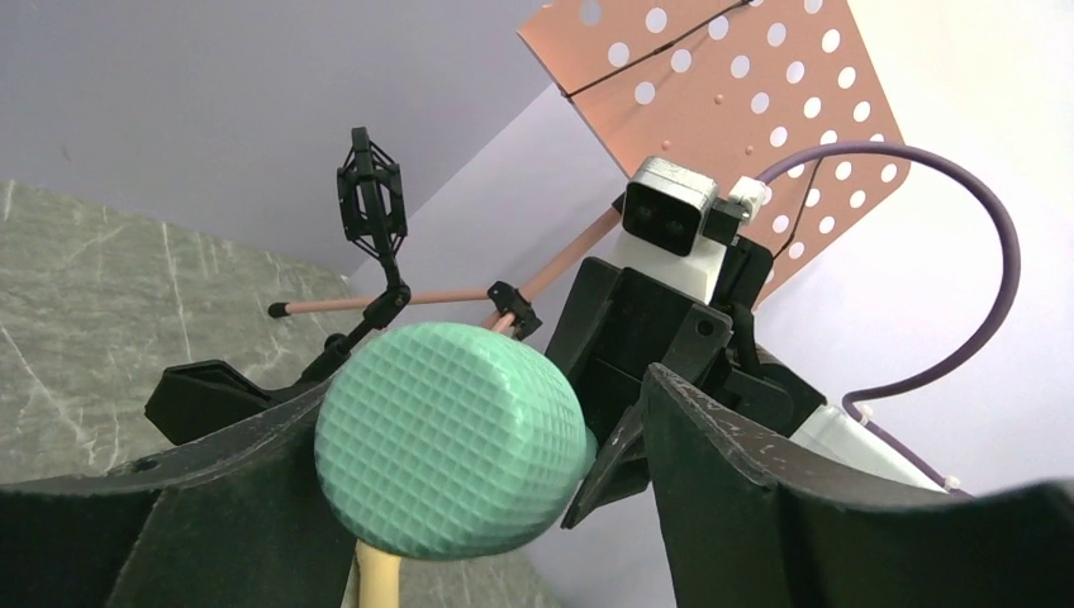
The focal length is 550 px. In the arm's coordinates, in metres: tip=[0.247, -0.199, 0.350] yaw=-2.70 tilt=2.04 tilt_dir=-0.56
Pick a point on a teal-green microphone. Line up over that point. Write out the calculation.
Teal-green microphone: at (456, 446)
Where the gripper would land: below the picture
Error right in the picture ≈ -0.009 m
Error up in the picture ≈ -0.066 m, ignoring height (the point only appears above the landing spot because of the viewpoint)
Picture right, in the arm's axes = (cos(yaw), sin(yaw)) = (cos(-2.70), sin(-2.70)) = (-0.904, -0.427)
Picture up, in the arm's axes = (-sin(yaw), cos(yaw)) = (0.427, -0.904)
Move = error right × picture right + error up × picture up = -0.009 × (-0.904, -0.427) + (-0.066) × (0.427, -0.904) = (-0.020, 0.064) m
New position = tip + move = (0.247, -0.199) + (-0.020, 0.064) = (0.227, -0.135) m
Distance to move = √((-0.020)² + 0.064²) = 0.067 m
Lined up before moving (within 0.02 m)? 0.067 ≥ 0.02, so no
